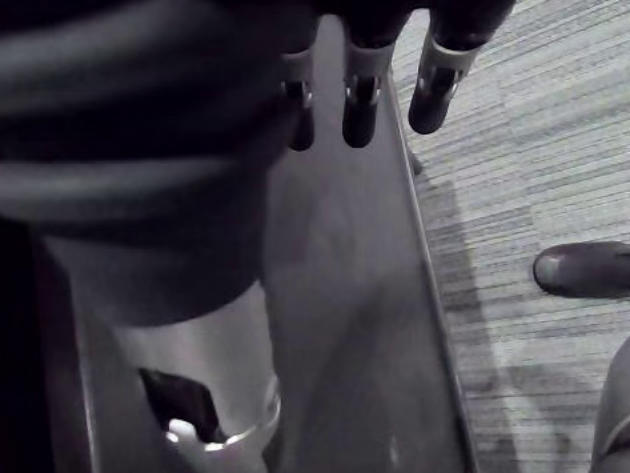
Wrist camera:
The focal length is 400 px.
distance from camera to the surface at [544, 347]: 0.559 meters
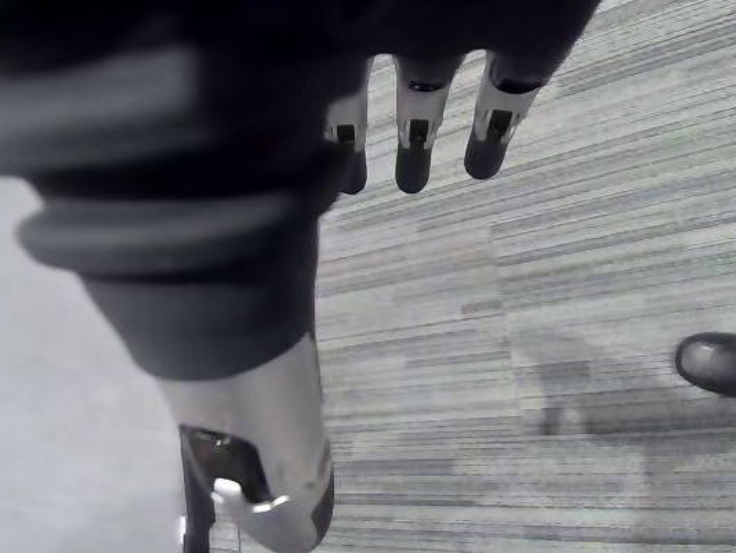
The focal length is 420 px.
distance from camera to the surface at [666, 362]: 0.502 meters
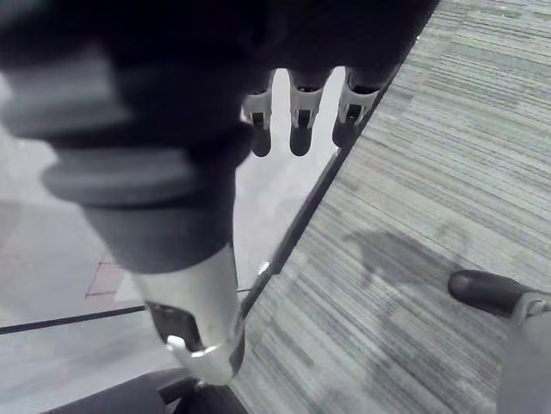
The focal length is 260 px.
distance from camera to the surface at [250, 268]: 0.638 meters
